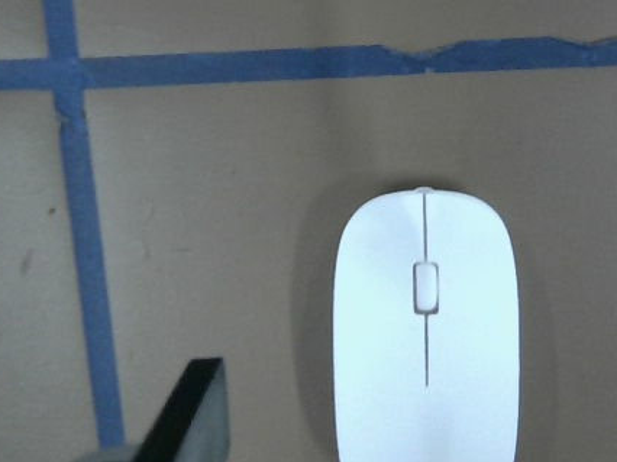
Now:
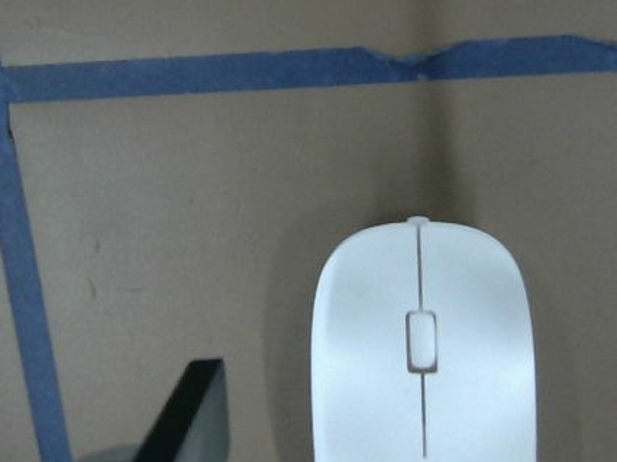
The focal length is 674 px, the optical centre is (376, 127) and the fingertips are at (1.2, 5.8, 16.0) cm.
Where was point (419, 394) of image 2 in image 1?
[423, 332]
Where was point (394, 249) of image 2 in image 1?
[404, 212]
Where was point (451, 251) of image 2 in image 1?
[451, 213]
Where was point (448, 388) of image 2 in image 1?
[447, 327]
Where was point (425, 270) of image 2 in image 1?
[429, 228]
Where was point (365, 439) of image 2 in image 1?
[377, 370]
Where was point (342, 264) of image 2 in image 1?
[360, 225]
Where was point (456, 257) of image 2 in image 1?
[456, 218]
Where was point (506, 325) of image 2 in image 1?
[495, 275]
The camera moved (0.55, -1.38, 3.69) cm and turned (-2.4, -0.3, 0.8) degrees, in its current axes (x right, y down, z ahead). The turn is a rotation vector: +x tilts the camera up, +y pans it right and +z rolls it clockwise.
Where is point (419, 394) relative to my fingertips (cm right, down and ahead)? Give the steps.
Same point in image 1: (423, 332)
Lens distortion: small
Without the rotation = (423, 332) rotated by (2.4, 0.3, -0.8) degrees = (429, 301)
Disparity in y = 301 - 394 = -93 px
Pixels from centre = 301 - 127 = 174 px
Depth = (focal length * move down - pixels from centre * move ahead) / disparity = (674 * (-1.38) - 174 * 3.69) / (-93) = (-930.12 - 642.06) / (-93) = -1572.18 / (-93) = 16.9 cm
Right of the camera = (x - centre x) * depth / focal length = (419 - 376) * 16.9 / 674 = 1.1 cm
Down from the camera = (y - centre y) * depth / focal length = (394 - 127) * 16.9 / 674 = 6.7 cm
Offset = (right, down, depth) - fingertips = (1.1, 6.7, 16.9) - (1.2, 5.8, 16.0) = (-0.1, 0.9, 0.9) cm
Is that point where the fingertips would close? maybe
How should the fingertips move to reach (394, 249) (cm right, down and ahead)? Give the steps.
Same point in image 1: (404, 212)
Lens distortion: small
Without the rotation = (404, 212) rotated by (2.4, 0.3, -0.8) degrees = (408, 183)
Disparity in y = 183 - 249 = -66 px
Pixels from centre = 183 - 127 = 56 px
Depth = (focal length * move down - pixels from centre * move ahead) / disparity = (674 * (-1.38) - 56 * 3.69) / (-66) = (-930.12 - 206.64) / (-66) = -1136.76 / (-66) = 17.2 cm
Right of the camera = (x - centre x) * depth / focal length = (394 - 376) * 17.2 / 674 = 0.5 cm
Down from the camera = (y - centre y) * depth / focal length = (249 - 127) * 17.2 / 674 = 3.1 cm
Offset = (right, down, depth) - fingertips = (0.5, 3.1, 17.2) - (1.2, 5.8, 16.0) = (-0.7, -2.7, 1.2) cm
Is that point where the fingertips would close? no
